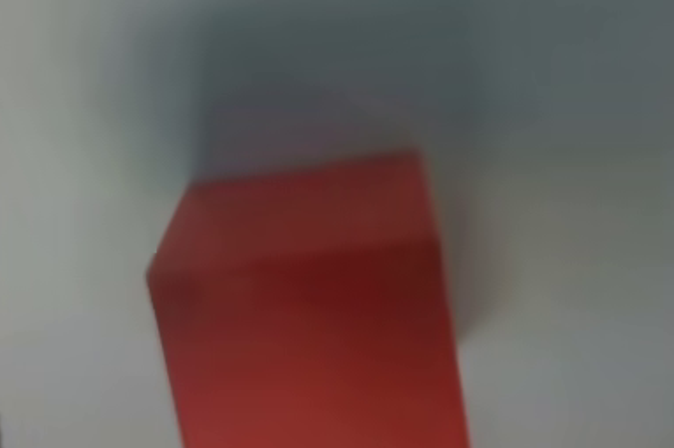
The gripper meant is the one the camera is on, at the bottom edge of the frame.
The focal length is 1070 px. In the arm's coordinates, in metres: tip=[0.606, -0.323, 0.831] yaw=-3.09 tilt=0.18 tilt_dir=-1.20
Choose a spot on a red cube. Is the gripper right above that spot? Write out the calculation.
Red cube: pixel (310, 336)
Where the gripper would land: (352, 334)
Gap right in the picture ≈ -0.005 m
Gap up in the picture ≈ -0.001 m
Picture right, in the arm's axes = (cos(yaw), sin(yaw)) = (cos(-3.09), sin(-3.09)) = (-0.999, -0.052)
Picture up, in the arm's axes = (-sin(yaw), cos(yaw)) = (0.052, -0.999)
Move = gap right · picture right + gap up · picture up = -0.005 · (-0.999, -0.052) + (-0.001) · (0.052, -0.999) = (0.005, 0.001) m
Goal = tip + move = (0.606, -0.323) + (0.005, 0.001) = (0.611, -0.322) m
Distance to move = √(0.005² + 0.001²) = 0.005 m
Lined up (within 0.02 m)? 0.005 < 0.02, so yes
